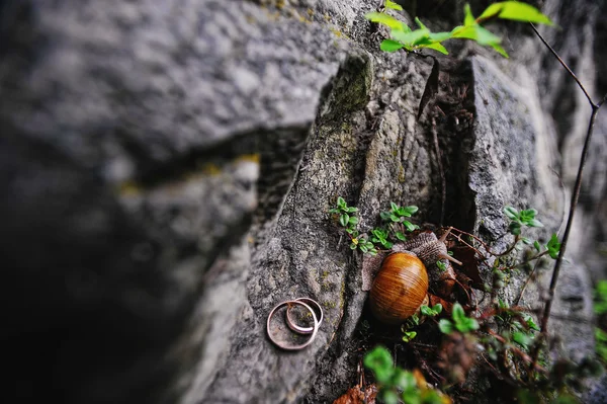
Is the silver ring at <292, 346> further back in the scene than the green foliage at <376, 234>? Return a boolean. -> false
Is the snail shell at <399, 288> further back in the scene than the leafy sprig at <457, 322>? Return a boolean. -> true
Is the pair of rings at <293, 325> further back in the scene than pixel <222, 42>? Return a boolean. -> true
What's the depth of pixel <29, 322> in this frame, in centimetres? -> 9.2 centimetres
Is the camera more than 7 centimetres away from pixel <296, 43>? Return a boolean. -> true
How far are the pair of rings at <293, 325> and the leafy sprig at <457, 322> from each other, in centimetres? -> 6.9 centimetres
